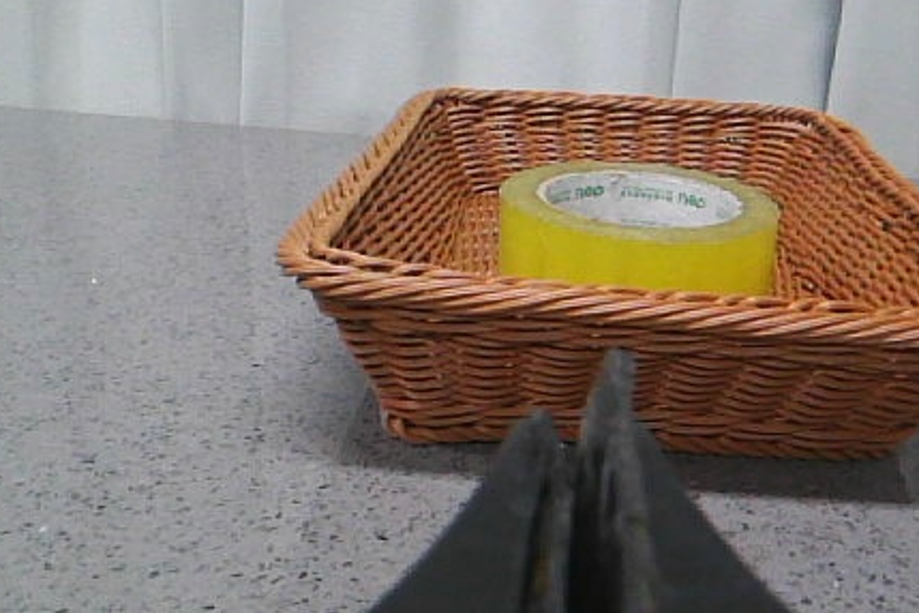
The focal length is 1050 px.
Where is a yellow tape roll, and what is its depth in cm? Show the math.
Location: (551, 241)
Endpoints: (500, 213), (775, 237)
Apparent size = sqrt((775 - 500)^2 + (237 - 213)^2) = 276 px
Physical size: about 10.4 cm
Depth = focal length * physical size / apparent size = 1050 * 10.4 / 276 = 39.6 cm
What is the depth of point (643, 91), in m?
0.774
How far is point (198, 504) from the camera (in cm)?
30.5
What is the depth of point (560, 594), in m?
0.097
